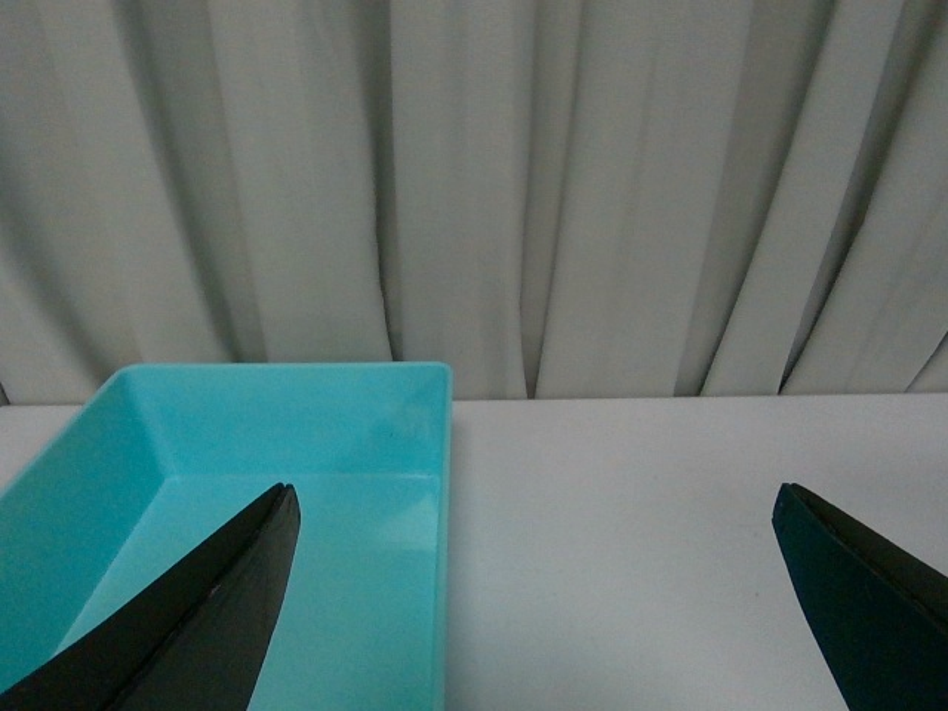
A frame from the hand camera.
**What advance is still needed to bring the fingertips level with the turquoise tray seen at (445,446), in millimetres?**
About 203 millimetres.

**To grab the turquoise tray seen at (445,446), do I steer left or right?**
Left.

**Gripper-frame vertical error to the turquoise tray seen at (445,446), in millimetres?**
Down 149 millimetres.

